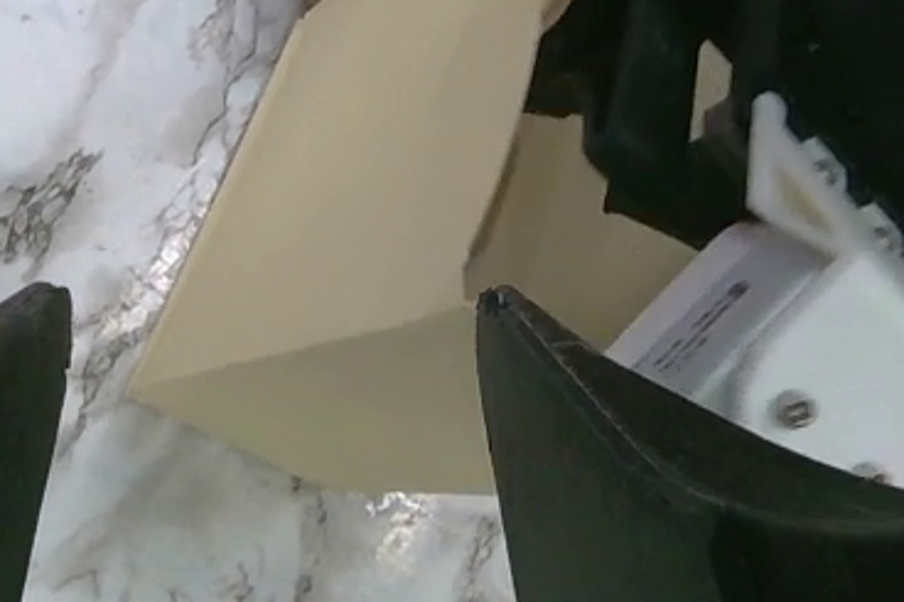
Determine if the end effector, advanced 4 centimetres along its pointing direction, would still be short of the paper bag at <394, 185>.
yes

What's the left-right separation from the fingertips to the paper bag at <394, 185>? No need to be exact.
3 centimetres right

